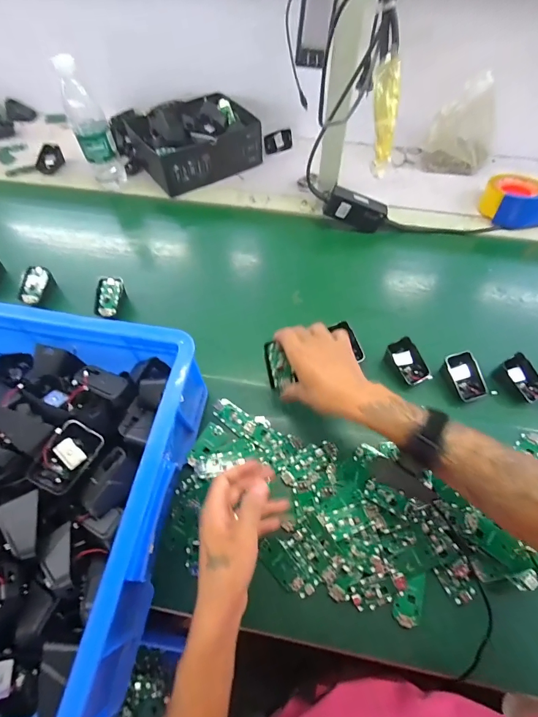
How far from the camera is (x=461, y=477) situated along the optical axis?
339 millimetres

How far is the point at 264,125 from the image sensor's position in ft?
3.000

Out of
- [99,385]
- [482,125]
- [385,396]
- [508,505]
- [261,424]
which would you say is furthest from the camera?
[482,125]

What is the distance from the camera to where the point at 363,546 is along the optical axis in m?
0.431

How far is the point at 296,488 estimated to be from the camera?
46.8cm

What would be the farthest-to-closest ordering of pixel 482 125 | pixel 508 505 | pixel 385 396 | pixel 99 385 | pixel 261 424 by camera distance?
pixel 482 125
pixel 261 424
pixel 99 385
pixel 385 396
pixel 508 505

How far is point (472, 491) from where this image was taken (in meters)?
0.336

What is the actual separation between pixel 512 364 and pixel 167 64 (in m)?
1.033

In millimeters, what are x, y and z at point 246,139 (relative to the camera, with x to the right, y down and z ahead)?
(-50, -476, 779)

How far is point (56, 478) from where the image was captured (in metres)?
0.379

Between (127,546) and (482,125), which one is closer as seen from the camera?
(127,546)

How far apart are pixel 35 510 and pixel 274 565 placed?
0.270 m

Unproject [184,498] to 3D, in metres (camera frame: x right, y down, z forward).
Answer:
(-0.109, 0.181, 0.462)

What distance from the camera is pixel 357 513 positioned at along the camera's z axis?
1.458ft

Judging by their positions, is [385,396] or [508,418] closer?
[385,396]

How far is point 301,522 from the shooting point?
44.6 cm

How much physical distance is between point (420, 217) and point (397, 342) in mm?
367

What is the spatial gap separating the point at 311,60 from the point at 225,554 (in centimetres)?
64.5

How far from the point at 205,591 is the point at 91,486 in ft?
0.518

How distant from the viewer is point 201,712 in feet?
0.968

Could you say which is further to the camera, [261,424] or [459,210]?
[459,210]

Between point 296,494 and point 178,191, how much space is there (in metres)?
0.657

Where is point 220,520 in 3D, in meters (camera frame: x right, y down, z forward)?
(-0.048, 0.158, 0.350)
